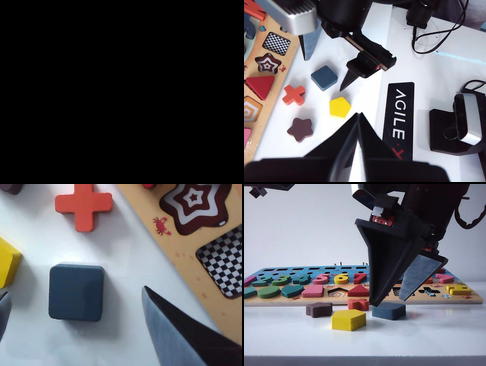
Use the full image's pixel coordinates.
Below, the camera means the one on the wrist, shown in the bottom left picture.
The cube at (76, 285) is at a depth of 15.2 centimetres.
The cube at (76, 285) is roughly 3.5 centimetres across.
